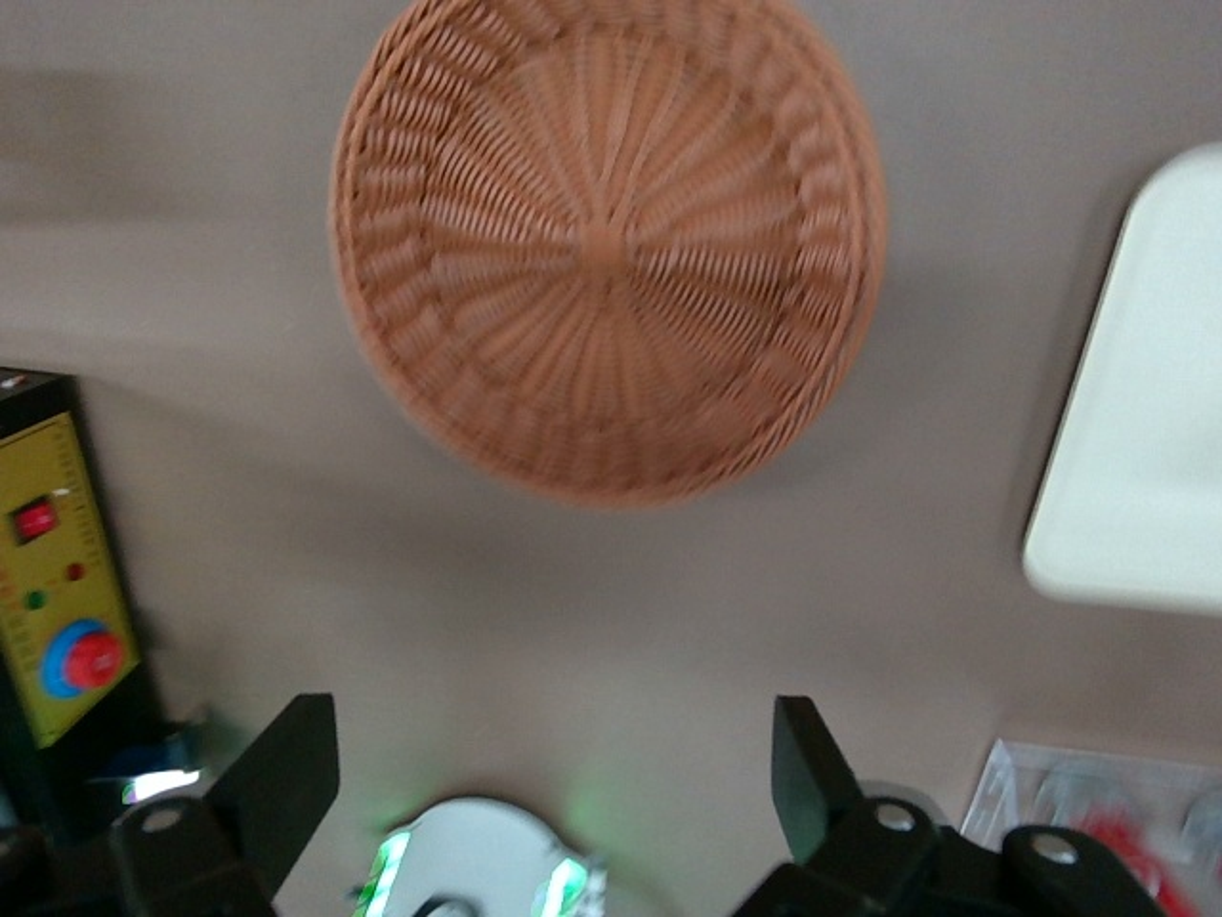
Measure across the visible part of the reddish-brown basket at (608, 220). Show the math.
Actual size: about 28.9 cm
Edges: (337, 253), (883, 253)
Size in pixels = 883 - 337 = 546 px
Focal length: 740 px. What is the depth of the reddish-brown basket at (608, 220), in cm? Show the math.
Distance = focal length * actual size / size in pixels = 740 * 28.9 / 546 = 39.2 cm
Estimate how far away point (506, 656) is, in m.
0.585
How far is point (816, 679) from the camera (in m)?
0.551
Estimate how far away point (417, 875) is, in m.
0.606
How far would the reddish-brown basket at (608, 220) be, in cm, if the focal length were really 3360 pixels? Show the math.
Distance = focal length * actual size / size in pixels = 3360 * 28.9 / 546 = 177.8 cm
